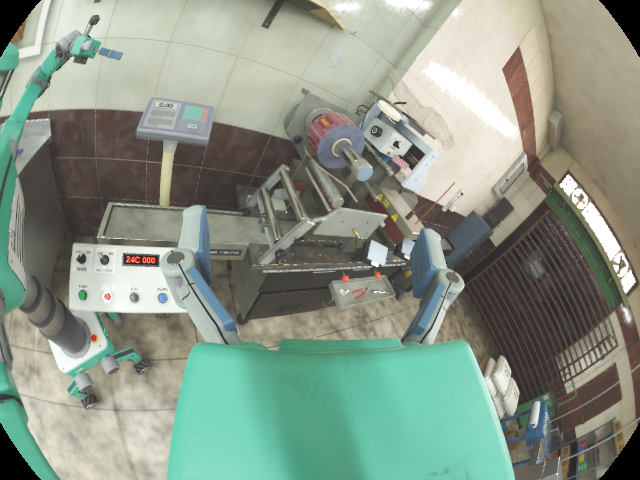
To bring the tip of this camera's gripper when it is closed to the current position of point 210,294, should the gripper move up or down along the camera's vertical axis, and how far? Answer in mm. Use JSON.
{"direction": "down", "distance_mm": 23}

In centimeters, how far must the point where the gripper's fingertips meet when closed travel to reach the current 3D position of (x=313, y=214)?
116.2

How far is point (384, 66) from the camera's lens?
98.7cm

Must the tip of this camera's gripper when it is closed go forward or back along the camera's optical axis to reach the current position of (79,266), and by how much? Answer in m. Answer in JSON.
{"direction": "forward", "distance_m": 0.261}

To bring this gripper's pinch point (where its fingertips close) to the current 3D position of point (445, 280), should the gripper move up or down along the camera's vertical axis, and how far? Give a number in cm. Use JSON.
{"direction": "down", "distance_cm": 2.3}

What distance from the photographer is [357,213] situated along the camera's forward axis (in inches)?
37.19

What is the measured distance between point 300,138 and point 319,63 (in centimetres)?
43.3

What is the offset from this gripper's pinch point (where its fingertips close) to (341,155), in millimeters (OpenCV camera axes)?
(91, -346, 748)

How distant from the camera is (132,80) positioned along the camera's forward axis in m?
0.567

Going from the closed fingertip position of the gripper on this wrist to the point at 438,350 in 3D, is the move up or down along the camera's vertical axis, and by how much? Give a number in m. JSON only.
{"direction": "down", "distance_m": 0.032}

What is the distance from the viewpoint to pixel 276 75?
2.891 feet

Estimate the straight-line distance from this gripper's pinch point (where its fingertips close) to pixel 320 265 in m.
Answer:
0.932

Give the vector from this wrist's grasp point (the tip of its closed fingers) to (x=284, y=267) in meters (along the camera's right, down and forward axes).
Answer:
(-0.151, 0.123, 0.816)

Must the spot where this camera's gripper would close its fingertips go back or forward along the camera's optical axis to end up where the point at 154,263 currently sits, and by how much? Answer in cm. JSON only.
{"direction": "forward", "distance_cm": 43.0}

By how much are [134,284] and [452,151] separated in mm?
2259

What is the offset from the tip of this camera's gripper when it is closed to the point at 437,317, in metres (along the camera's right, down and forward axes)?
(0.046, 0.034, -0.055)

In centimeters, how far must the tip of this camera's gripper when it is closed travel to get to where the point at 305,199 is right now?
112.3

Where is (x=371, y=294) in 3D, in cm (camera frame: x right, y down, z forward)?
(34.2, 36.2, 141.7)

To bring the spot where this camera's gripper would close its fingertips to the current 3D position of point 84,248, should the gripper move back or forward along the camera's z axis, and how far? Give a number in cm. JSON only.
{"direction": "forward", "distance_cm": 28.5}

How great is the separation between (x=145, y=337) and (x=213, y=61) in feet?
5.029
